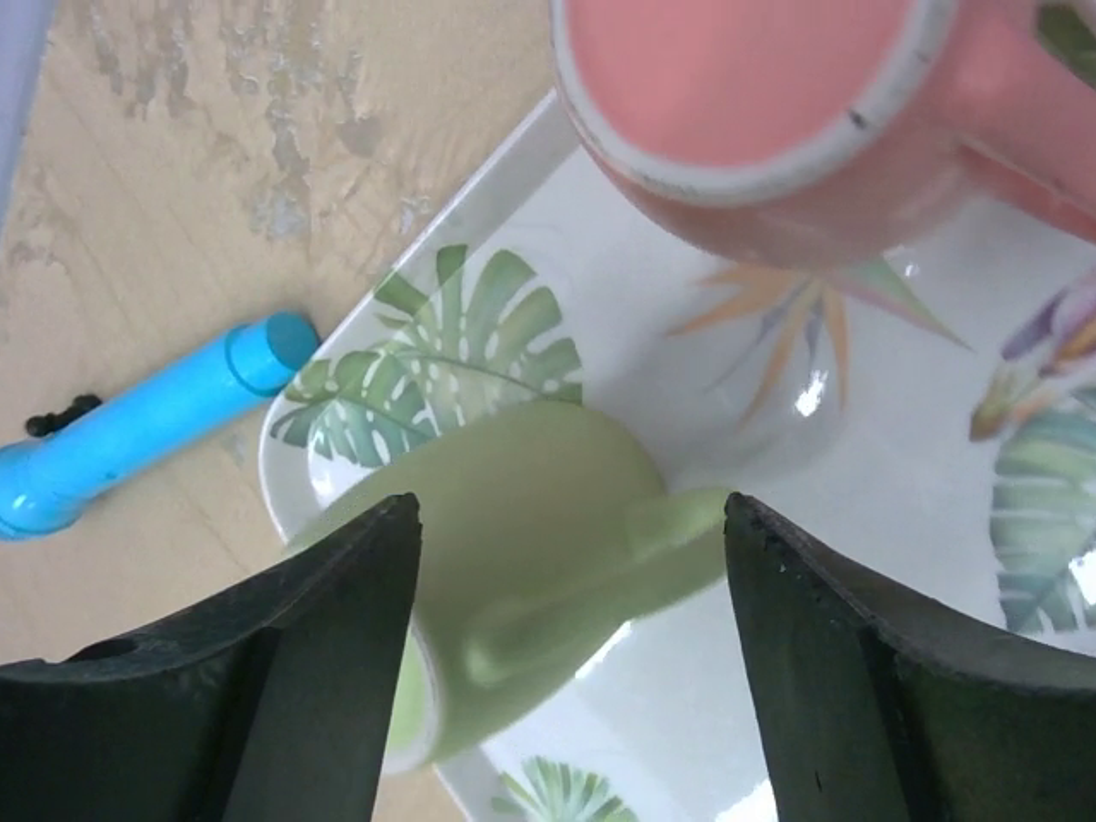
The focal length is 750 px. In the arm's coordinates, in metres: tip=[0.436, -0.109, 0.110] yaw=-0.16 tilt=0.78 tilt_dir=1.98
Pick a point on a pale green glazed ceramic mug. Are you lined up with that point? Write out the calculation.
Pale green glazed ceramic mug: pixel (564, 548)
Where the gripper would land if lowered straight down: (705, 463)
Offset right in the image ≈ -0.015 m
Offset up in the image ≈ -0.009 m
Image right, in the arm's axes = (cos(yaw), sin(yaw)) = (cos(-0.16), sin(-0.16)) = (0.987, -0.159)
Image up, in the arm's axes = (-sin(yaw), cos(yaw)) = (0.159, 0.987)
Move = offset right · image right + offset up · image up = -0.015 · (0.987, -0.159) + (-0.009) · (0.159, 0.987) = (-0.016, -0.006) m
New position = tip + move = (0.436, -0.109) + (-0.016, -0.006) = (0.420, -0.115) m
Length of the move = √((-0.016)² + (-0.006)²) = 0.017 m
Lined up (within 0.02 m)? 0.017 < 0.02, so yes
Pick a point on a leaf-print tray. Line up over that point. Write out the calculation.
Leaf-print tray: pixel (1002, 411)
Where the gripper would land if lowered straight down: (705, 463)
Offset right in the image ≈ 0.076 m
Offset up in the image ≈ 0.022 m
Image right, in the arm's axes = (cos(yaw), sin(yaw)) = (cos(-0.16), sin(-0.16)) = (0.987, -0.159)
Image up, in the arm's axes = (-sin(yaw), cos(yaw)) = (0.159, 0.987)
Move = offset right · image right + offset up · image up = 0.076 · (0.987, -0.159) + 0.022 · (0.159, 0.987) = (0.079, 0.010) m
New position = tip + move = (0.436, -0.109) + (0.079, 0.010) = (0.515, -0.099) m
Length of the move = √(0.079² + 0.010²) = 0.080 m
Lined up already (within 0.02 m)? 0.080 ≥ 0.02, so no
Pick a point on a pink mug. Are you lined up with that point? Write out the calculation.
Pink mug: pixel (795, 124)
Where the gripper would land if lowered straight down: (705, 463)
Offset right in the image ≈ 0.045 m
Offset up in the image ≈ 0.074 m
Image right, in the arm's axes = (cos(yaw), sin(yaw)) = (cos(-0.16), sin(-0.16)) = (0.987, -0.159)
Image up, in the arm's axes = (-sin(yaw), cos(yaw)) = (0.159, 0.987)
Move = offset right · image right + offset up · image up = 0.045 · (0.987, -0.159) + 0.074 · (0.159, 0.987) = (0.056, 0.066) m
New position = tip + move = (0.436, -0.109) + (0.056, 0.066) = (0.492, -0.043) m
Length of the move = √(0.056² + 0.066²) = 0.087 m
Lined up (within 0.02 m)? 0.087 ≥ 0.02, so no
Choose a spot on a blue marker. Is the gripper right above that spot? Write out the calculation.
Blue marker: pixel (45, 475)
Where the gripper would land if lowered straight down: (705, 463)
Offset right in the image ≈ -0.302 m
Offset up in the image ≈ -0.032 m
Image right, in the arm's axes = (cos(yaw), sin(yaw)) = (cos(-0.16), sin(-0.16)) = (0.987, -0.159)
Image up, in the arm's axes = (-sin(yaw), cos(yaw)) = (0.159, 0.987)
Move = offset right · image right + offset up · image up = -0.302 · (0.987, -0.159) + (-0.032) · (0.159, 0.987) = (-0.303, 0.016) m
New position = tip + move = (0.436, -0.109) + (-0.303, 0.016) = (0.133, -0.093) m
Length of the move = √((-0.303)² + 0.016²) = 0.303 m
Lined up (within 0.02 m)? 0.303 ≥ 0.02, so no
